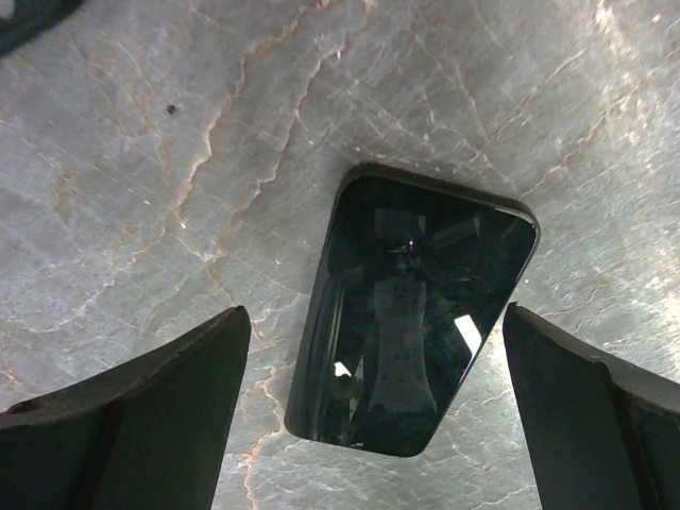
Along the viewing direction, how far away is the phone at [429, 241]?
I'd say 15.9 cm.
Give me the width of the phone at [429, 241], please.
Best guess: 7.0 cm.
